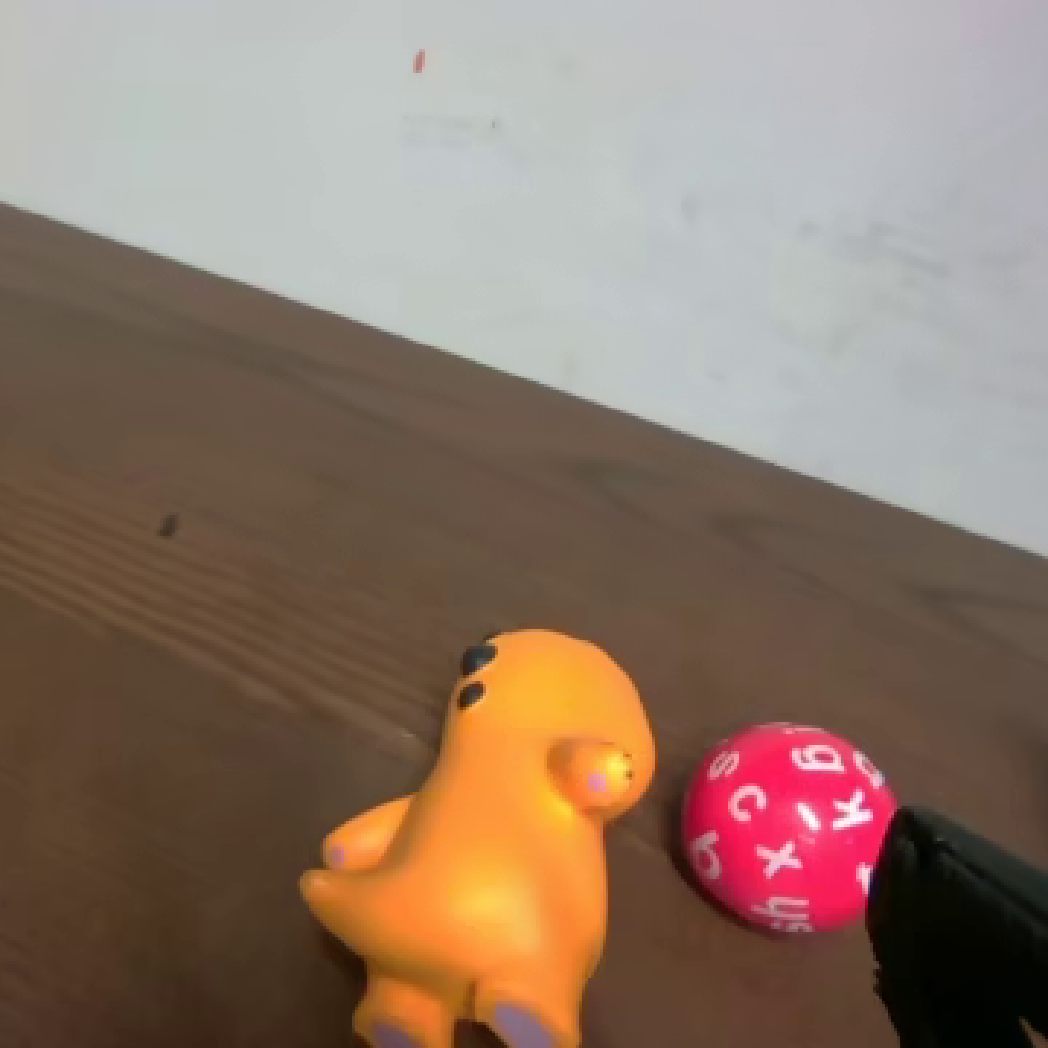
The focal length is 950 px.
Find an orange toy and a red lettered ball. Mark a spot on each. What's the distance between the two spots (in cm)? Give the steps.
Orange toy: pixel (464, 886), depth ≈ 22.1 cm
Red lettered ball: pixel (793, 804), depth ≈ 28.2 cm
Offset in the image plane ≈ 10.2 cm
Depth offset = 28.2 − 22.1 = 6.1 cm
Distance = √(offset in the image plane² + depth offset²) = √(10.2² + 6.1²) = 11.9 cm
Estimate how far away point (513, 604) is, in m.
0.42
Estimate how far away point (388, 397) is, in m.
0.56
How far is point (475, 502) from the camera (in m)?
0.48
